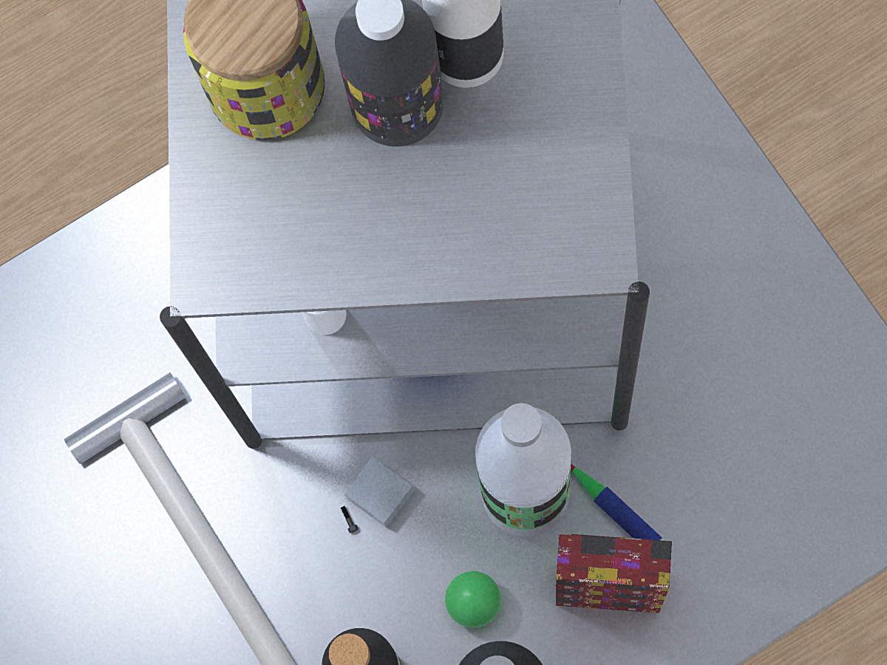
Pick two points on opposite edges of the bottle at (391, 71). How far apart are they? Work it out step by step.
Physical span ≈ 6.4 cm
Edge pixels: (342, 78), (439, 65)
Span in the image = √((439 − 342)² + (78 − 65)²) = 98 px
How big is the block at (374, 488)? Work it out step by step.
Physical span ≈ 4.7 cm
Edge pixels: (358, 476), (401, 508)
Span in the image = √((401 − 358)² + (508 − 476)²) = 54 px
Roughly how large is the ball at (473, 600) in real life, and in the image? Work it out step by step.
Physical span ≈ 4.7 cm
Edge pixels: (473, 571), (473, 627)
Span in the image = 627 − 571 = 56 px
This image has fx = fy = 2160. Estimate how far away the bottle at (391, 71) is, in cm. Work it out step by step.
Depth = focal length × physical span ÷ span in the image = 2160 × 6.4 ÷ 98 = 141.1 cm
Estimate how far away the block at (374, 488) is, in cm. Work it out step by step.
Depth = focal length × physical span ÷ span in the image = 2160 × 4.7 ÷ 54 = 188.0 cm
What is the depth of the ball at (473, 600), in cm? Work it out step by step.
Depth = focal length × physical span ÷ span in the image = 2160 × 4.7 ÷ 56 = 181.3 cm
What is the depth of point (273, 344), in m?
1.709
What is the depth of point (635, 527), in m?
1.863
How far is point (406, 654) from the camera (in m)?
1.863
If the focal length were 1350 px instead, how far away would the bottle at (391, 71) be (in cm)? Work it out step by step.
Depth = focal length × physical span ÷ span in the image = 1350 × 6.4 ÷ 98 = 88.2 cm
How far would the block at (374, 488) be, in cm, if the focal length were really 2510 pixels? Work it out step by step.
Depth = focal length × physical span ÷ span in the image = 2510 × 4.7 ÷ 54 = 218.5 cm
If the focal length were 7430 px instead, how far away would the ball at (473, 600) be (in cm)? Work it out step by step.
Depth = focal length × physical span ÷ span in the image = 7430 × 4.7 ÷ 56 = 623.6 cm
